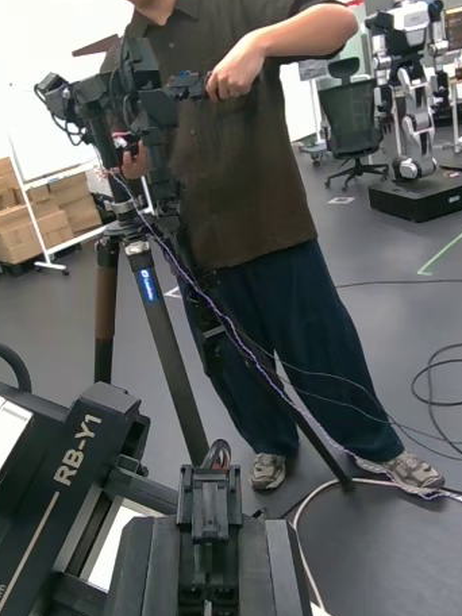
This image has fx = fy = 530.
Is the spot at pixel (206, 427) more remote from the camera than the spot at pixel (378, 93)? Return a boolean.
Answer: false
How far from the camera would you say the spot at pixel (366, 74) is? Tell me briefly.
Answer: Close to 14.5 feet.
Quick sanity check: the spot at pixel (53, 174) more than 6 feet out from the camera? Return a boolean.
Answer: true
